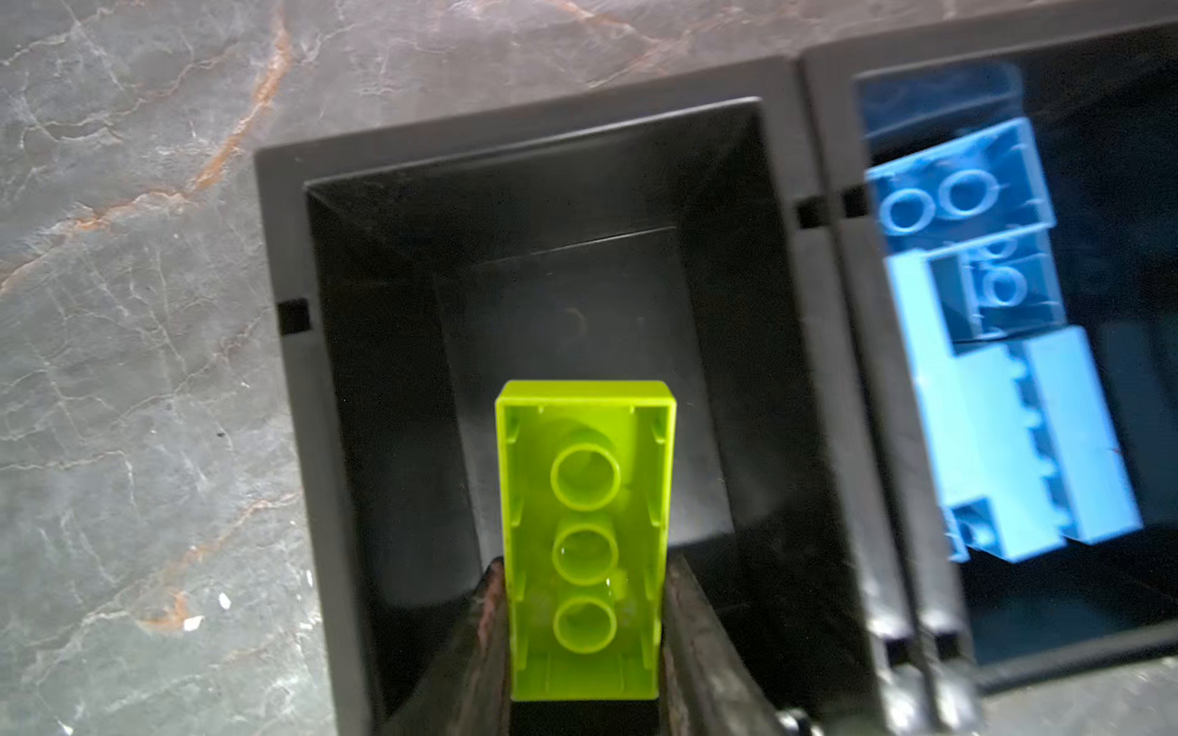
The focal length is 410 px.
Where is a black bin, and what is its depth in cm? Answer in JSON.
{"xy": [599, 236], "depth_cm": 15.8}
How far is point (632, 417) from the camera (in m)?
0.082
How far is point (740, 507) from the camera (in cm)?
15.3
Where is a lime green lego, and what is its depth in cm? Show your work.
Location: (586, 435)
Edges: (585, 381), (585, 699)
Apparent size = 699 - 381 = 318 px
True size: about 6.3 cm
Distance = focal length * true size / apparent size = 410 * 6.3 / 318 = 8.1 cm
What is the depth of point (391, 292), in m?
0.120
